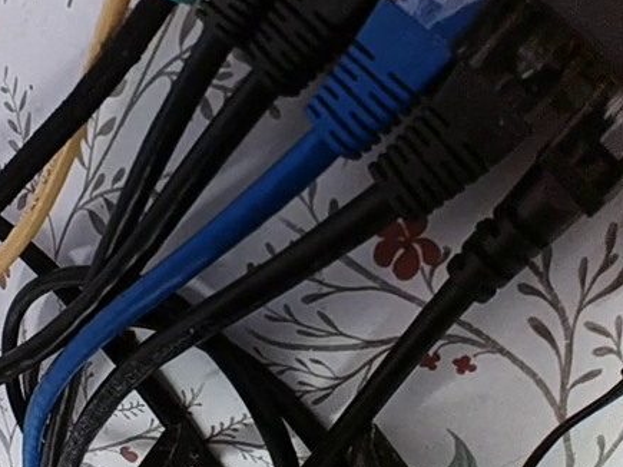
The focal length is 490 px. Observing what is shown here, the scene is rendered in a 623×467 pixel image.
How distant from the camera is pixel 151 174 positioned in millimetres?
91

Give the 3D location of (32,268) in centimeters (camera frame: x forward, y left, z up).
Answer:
(12.6, 8.1, -1.1)

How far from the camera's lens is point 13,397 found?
0.138 metres

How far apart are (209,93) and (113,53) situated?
0.022m

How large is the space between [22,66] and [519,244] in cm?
14.0

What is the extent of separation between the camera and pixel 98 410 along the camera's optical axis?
0.106 m

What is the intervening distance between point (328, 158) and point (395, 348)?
3.5 cm

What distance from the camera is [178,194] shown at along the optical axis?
0.087m

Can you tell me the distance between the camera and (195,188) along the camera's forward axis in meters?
0.087

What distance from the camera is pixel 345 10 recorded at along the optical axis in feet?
0.213

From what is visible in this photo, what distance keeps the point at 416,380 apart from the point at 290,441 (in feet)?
0.105

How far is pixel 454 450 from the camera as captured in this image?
0.091m

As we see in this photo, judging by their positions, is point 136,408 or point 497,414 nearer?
point 497,414

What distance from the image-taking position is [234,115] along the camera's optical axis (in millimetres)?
81

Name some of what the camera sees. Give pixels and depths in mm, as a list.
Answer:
- blue plug (404, 56): 63 mm

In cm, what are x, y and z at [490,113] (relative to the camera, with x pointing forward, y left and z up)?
(6.1, -2.4, 1.5)

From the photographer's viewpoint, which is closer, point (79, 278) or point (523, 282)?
point (523, 282)
